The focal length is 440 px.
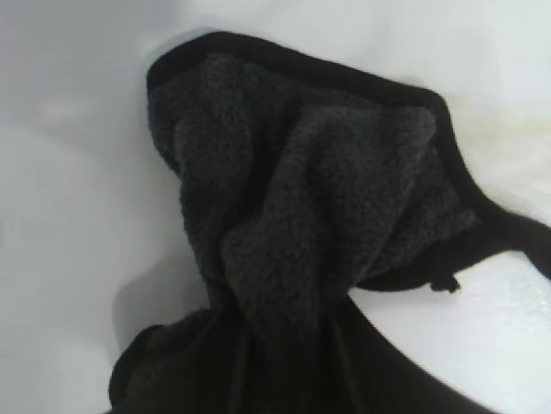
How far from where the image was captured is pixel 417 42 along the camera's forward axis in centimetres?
12.8

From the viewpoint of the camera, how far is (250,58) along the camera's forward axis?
13.0 centimetres

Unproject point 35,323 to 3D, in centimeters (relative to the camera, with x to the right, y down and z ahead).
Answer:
(-7.6, 3.9, 13.9)

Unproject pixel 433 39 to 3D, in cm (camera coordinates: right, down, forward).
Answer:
(4.4, -4.5, 12.8)

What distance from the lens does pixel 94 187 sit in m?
0.134

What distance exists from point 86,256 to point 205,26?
0.078 m

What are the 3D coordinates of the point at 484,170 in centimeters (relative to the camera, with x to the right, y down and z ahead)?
(6.1, -0.8, 13.1)

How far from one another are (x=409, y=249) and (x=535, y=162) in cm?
4.5

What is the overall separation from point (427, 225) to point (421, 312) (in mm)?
29

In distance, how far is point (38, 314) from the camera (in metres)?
0.139

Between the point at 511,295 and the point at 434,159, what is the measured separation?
0.047m

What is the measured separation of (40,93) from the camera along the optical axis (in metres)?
0.135

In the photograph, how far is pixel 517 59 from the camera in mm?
127

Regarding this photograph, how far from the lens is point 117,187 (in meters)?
0.133

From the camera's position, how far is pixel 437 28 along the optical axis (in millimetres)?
127

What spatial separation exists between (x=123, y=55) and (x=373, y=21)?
7.5cm

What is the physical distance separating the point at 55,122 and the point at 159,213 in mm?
42

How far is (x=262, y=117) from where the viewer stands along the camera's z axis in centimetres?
13.0
